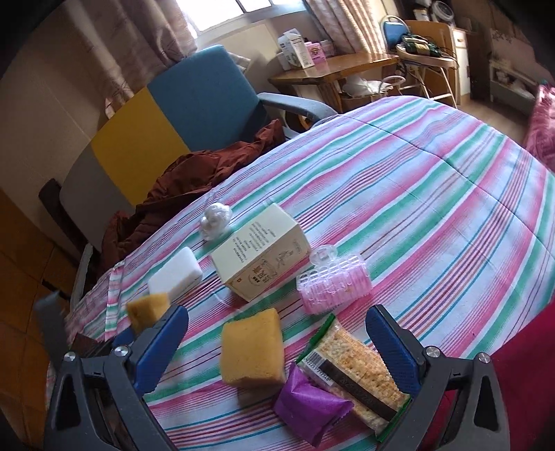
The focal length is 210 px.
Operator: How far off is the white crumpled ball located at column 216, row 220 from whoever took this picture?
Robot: 30.8 centimetres
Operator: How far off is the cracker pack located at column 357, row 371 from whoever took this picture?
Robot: 13.6 centimetres
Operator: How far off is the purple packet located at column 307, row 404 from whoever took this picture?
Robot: 12.6 centimetres
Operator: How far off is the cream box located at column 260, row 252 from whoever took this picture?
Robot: 21.1 centimetres
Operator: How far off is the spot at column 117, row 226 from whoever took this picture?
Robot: 55.1 centimetres
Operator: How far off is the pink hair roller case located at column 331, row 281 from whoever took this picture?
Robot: 18.1 centimetres
